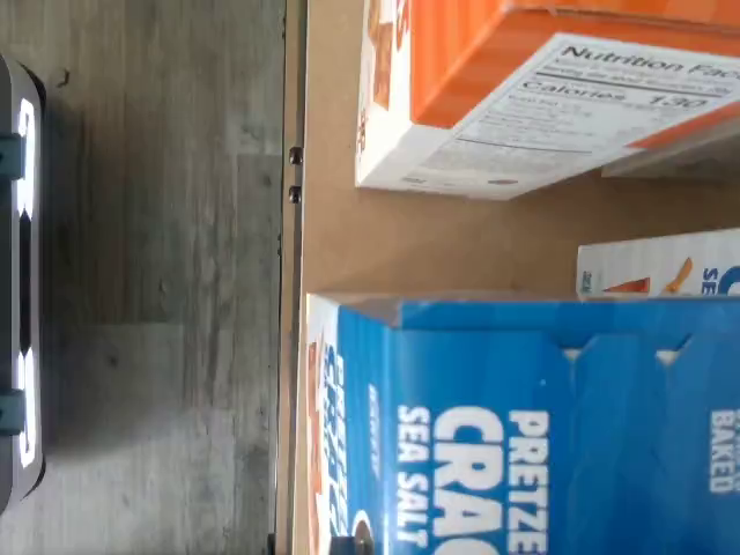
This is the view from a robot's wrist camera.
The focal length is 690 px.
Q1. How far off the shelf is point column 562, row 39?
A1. roughly 19.9 cm

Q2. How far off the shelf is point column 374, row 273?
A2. roughly 0.0 cm

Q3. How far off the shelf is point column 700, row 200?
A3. roughly 0.0 cm

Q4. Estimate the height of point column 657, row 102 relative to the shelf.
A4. roughly 17.3 cm

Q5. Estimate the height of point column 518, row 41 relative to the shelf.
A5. roughly 19.6 cm

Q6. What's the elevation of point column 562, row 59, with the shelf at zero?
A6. roughly 19.0 cm

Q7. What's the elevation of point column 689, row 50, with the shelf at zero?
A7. roughly 20.2 cm

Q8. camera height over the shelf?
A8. roughly 31.7 cm

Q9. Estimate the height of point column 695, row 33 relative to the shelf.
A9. roughly 20.7 cm

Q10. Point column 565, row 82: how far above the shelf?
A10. roughly 17.8 cm

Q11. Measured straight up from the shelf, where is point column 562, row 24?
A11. roughly 20.4 cm

